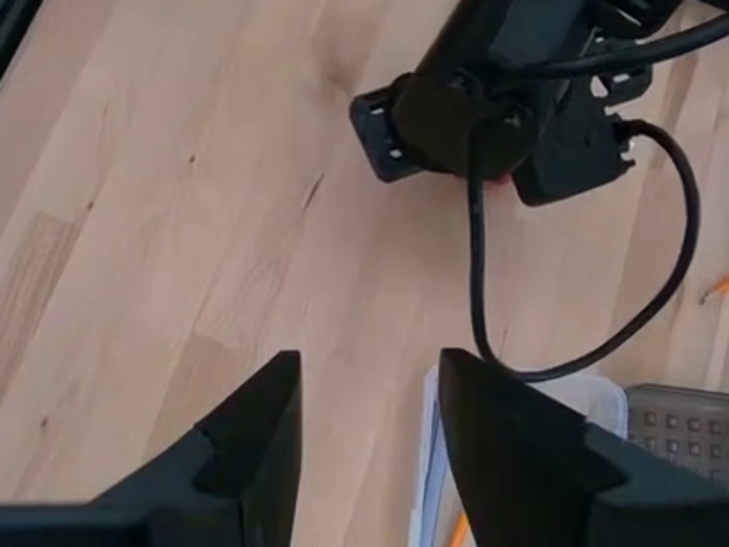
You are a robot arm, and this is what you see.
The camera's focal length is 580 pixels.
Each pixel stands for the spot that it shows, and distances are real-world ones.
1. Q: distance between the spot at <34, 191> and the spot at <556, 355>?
It's about 38.8 centimeters.
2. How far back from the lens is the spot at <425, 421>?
The camera is 40.0 centimeters from the spot at <425, 421>.
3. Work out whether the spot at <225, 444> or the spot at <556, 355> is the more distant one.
It's the spot at <556, 355>.
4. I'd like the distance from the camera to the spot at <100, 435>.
That's 35.5 centimeters.
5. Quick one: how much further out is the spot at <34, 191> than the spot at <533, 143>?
14.1 centimeters, approximately.
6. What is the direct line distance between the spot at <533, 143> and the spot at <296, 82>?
That's roughly 24.6 centimeters.
